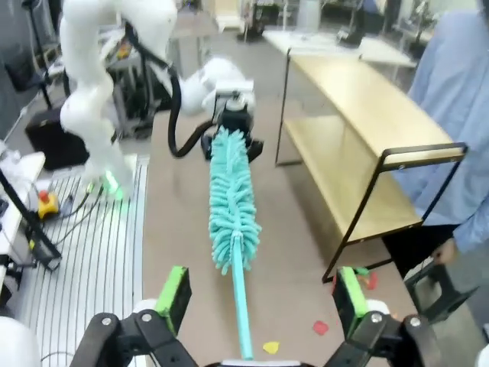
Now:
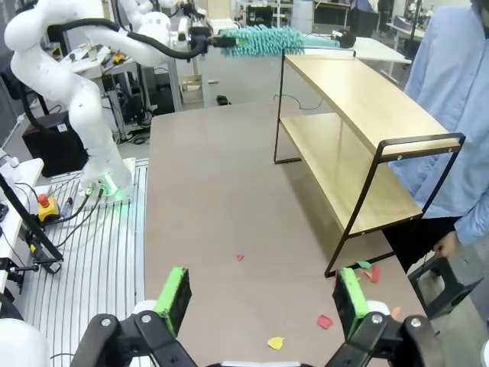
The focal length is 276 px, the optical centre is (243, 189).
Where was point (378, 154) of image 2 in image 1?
[381, 162]
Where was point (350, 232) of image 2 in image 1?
[349, 239]
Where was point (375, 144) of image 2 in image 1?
[378, 152]
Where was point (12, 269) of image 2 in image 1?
[11, 265]
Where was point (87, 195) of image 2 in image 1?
[87, 192]
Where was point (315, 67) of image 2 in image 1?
[321, 70]
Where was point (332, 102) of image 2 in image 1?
[337, 106]
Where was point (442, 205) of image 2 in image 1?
[441, 212]
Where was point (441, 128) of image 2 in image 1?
[445, 136]
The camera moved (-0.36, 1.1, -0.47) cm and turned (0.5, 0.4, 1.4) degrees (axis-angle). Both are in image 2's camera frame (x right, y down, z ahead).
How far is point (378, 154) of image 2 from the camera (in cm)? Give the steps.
In image 1: (381, 162)
Lens distortion: too large to triangulate
Depth ≈ 33.3 cm
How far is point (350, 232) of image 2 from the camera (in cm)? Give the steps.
In image 1: (349, 239)
Lens distortion: too large to triangulate
Depth ≈ 46.7 cm
